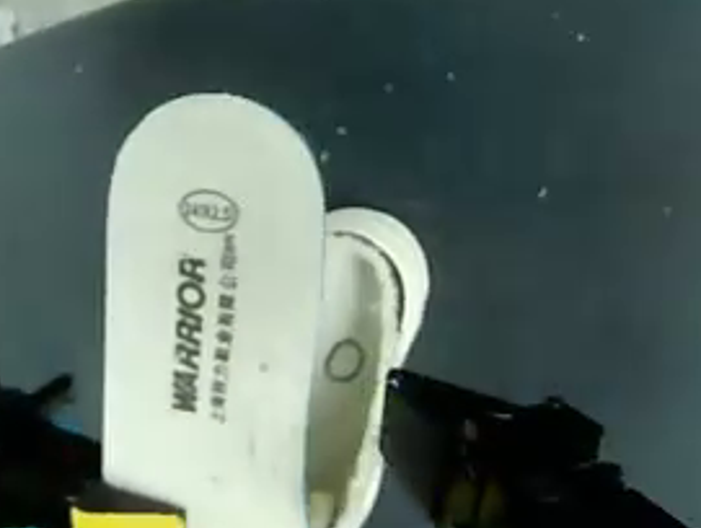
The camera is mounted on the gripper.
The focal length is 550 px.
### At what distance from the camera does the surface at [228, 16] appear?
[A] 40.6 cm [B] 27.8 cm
[B] 27.8 cm

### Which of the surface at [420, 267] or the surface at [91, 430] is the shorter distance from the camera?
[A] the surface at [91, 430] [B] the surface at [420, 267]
[B] the surface at [420, 267]

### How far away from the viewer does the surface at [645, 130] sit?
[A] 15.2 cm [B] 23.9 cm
[B] 23.9 cm

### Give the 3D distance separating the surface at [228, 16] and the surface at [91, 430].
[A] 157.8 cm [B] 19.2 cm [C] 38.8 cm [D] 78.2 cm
[C] 38.8 cm

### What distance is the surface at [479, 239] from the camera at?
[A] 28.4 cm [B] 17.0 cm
[A] 28.4 cm

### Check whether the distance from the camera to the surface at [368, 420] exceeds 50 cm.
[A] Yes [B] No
[B] No

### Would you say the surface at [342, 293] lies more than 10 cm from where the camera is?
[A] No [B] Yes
[B] Yes

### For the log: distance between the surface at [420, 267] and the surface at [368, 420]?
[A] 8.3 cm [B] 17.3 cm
[A] 8.3 cm

